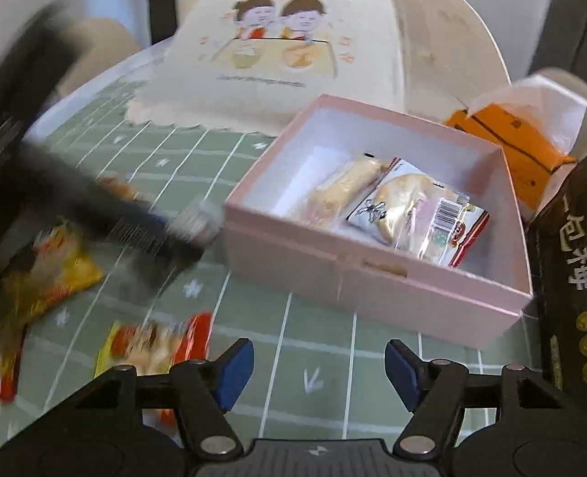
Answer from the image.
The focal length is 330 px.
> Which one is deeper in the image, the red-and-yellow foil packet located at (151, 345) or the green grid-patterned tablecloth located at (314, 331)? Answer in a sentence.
Of the green grid-patterned tablecloth located at (314, 331) and the red-and-yellow foil packet located at (151, 345), the one farther from the camera is the green grid-patterned tablecloth.
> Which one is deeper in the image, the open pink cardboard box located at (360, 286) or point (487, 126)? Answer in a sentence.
Of point (487, 126) and the open pink cardboard box located at (360, 286), the one farther from the camera is point (487, 126).
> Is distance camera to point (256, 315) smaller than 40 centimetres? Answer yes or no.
yes
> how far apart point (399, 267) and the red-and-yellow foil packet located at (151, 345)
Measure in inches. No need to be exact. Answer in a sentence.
The real-world distance between point (399, 267) and the red-and-yellow foil packet located at (151, 345) is approximately 6 inches.
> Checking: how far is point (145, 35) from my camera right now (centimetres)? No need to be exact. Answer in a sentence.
The z-distance from the camera to point (145, 35) is 269 centimetres.
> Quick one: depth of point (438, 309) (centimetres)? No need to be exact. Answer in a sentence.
In camera coordinates, point (438, 309) has a depth of 19 centimetres.
